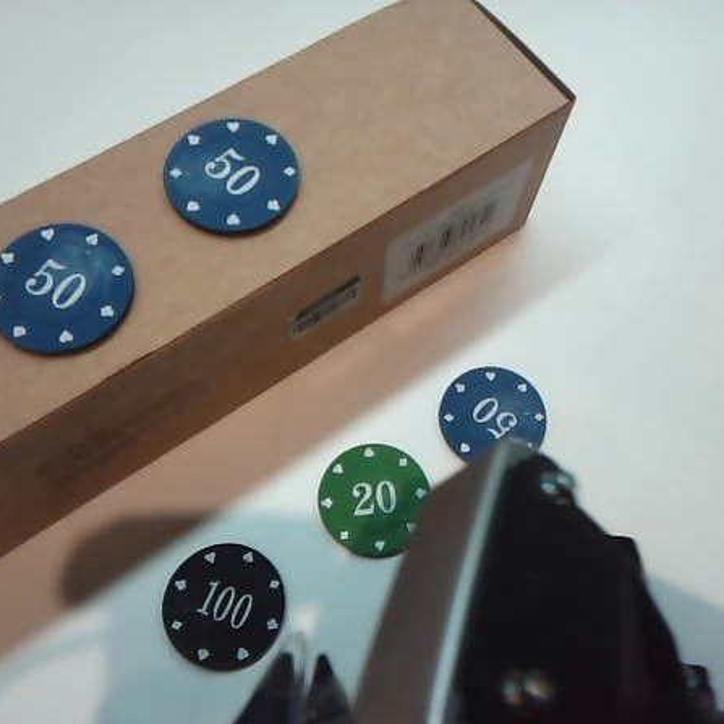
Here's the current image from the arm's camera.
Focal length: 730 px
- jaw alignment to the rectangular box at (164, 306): Left by 5 centimetres, up by 0 centimetres.
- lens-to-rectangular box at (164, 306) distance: 20 centimetres.
